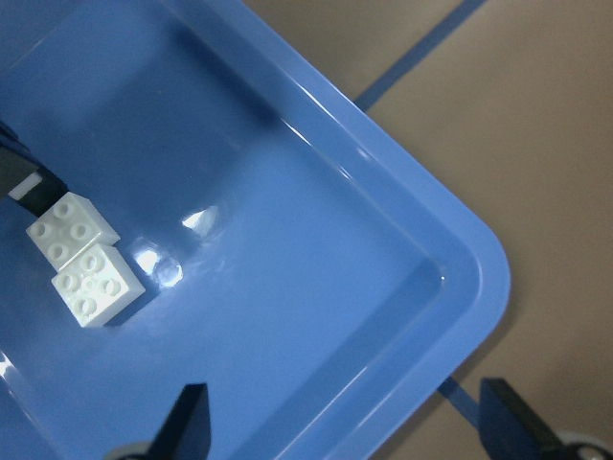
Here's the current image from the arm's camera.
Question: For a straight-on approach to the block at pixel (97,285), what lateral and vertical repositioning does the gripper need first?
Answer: Move 12.1 cm to the left and 2.1 cm up to align with the block at pixel (97,285).

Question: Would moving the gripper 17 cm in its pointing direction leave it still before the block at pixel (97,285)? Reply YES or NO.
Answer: NO

